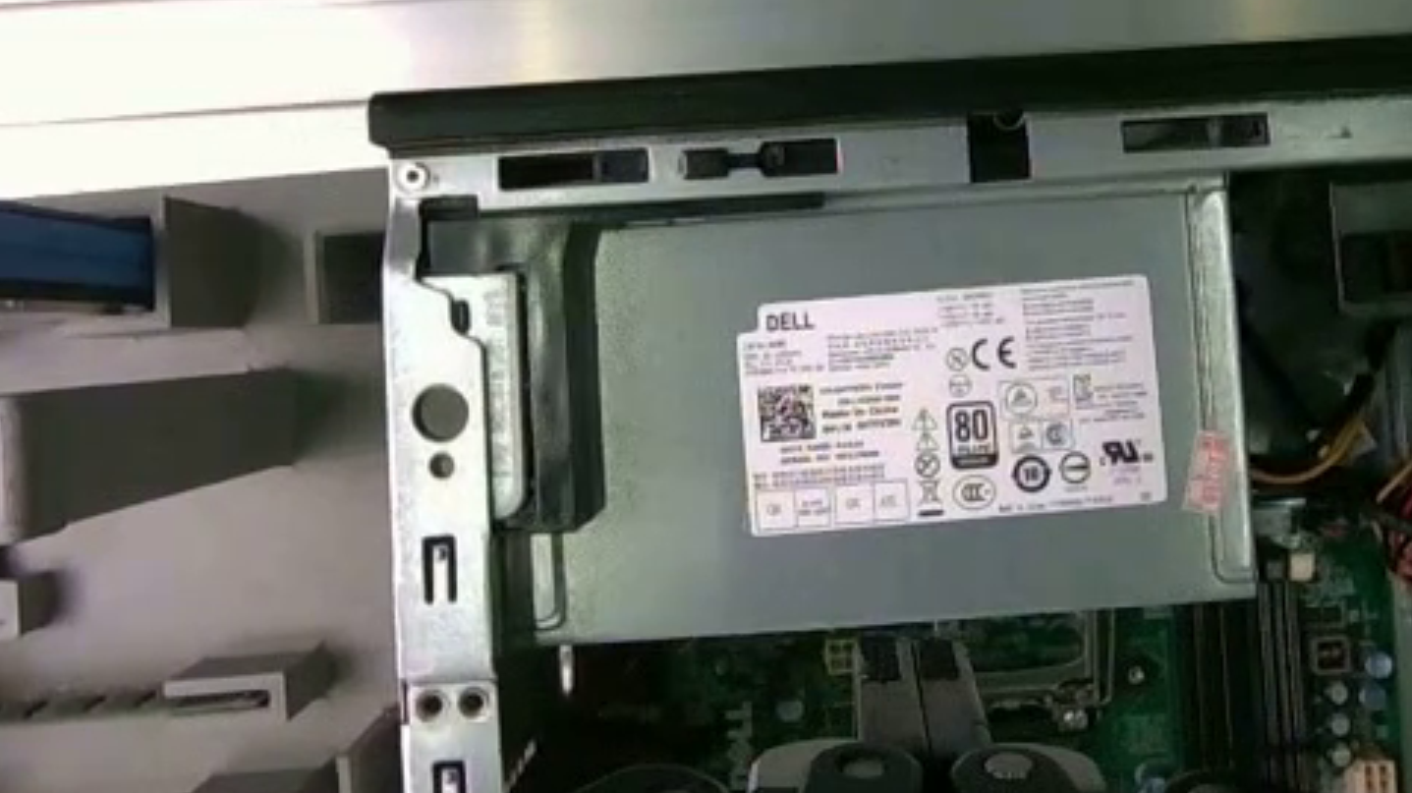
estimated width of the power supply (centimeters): 7.5
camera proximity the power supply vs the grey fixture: power supply
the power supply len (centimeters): 11.8
